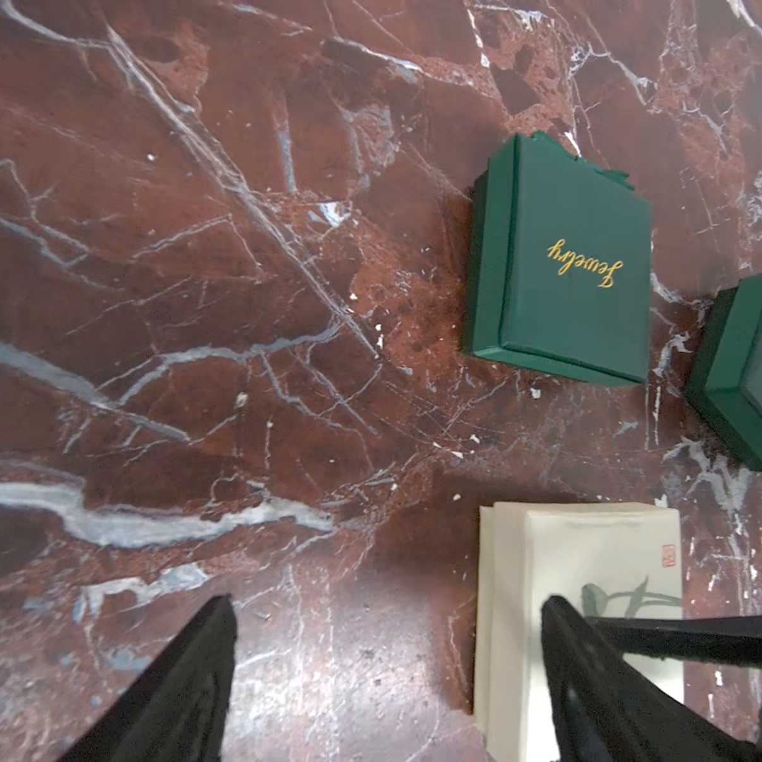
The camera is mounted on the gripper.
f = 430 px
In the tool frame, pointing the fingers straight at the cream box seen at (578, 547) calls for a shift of 7 centimetres right and 4 centimetres down.
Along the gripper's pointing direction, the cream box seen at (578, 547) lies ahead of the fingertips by 6 centimetres.
